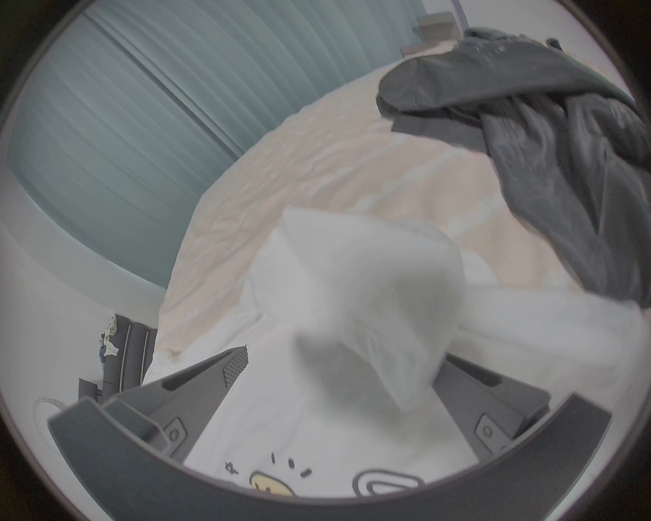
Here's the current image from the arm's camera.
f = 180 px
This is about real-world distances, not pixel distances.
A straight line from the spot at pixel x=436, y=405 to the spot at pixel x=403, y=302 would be 6.0 cm long.
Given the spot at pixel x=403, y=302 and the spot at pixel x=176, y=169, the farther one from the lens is the spot at pixel x=176, y=169.
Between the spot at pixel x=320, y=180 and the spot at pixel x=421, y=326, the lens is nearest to the spot at pixel x=421, y=326.
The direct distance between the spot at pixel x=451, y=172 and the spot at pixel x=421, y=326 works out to 14.1 cm.
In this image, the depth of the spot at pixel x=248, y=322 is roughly 16.7 cm.
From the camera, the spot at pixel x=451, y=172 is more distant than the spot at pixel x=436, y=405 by 6.6 cm.
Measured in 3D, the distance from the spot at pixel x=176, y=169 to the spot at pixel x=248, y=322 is 132.5 cm.
